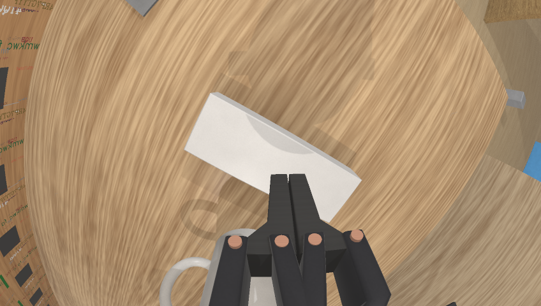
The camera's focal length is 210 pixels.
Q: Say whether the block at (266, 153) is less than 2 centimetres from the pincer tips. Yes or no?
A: no
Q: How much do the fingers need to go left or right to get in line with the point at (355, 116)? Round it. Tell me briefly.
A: 6 centimetres right.
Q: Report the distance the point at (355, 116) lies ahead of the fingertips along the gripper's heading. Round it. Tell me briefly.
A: Still 8 centimetres.
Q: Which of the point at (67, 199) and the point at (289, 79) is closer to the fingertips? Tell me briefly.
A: closer: the point at (289, 79)
